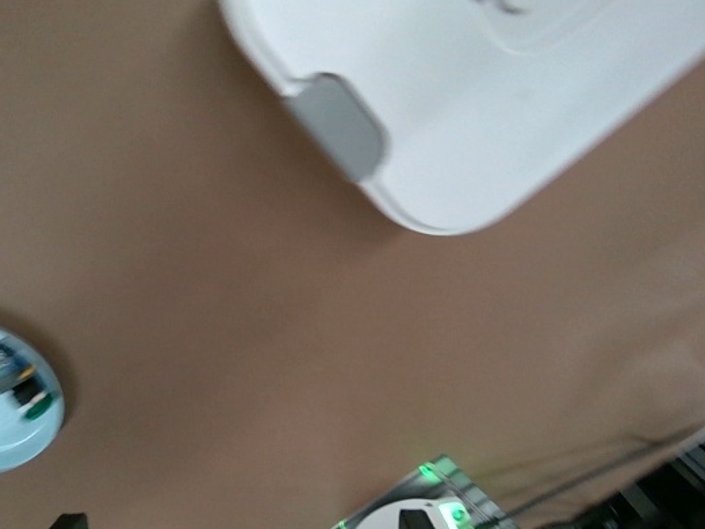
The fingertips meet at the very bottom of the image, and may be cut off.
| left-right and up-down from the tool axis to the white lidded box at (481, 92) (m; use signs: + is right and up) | [0.123, 0.180] |
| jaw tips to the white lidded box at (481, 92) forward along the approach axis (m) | 0.146 |
